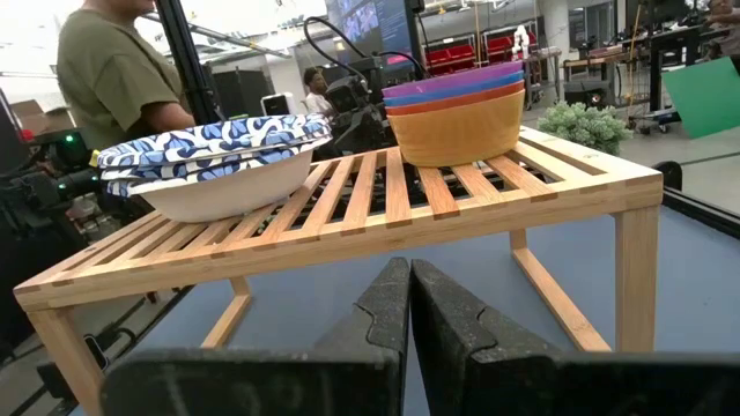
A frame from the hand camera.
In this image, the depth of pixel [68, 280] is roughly 23 centimeters.
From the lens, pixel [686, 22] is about 399 centimeters away.
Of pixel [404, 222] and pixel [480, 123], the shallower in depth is pixel [404, 222].
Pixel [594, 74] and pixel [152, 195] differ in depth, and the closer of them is pixel [152, 195].
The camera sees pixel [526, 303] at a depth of 38 centimeters.
